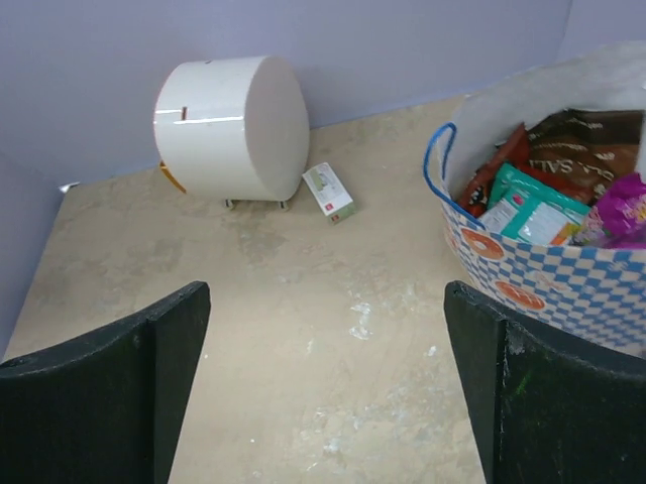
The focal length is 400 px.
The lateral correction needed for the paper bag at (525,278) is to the right.
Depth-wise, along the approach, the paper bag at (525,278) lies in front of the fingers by 4.8 inches.
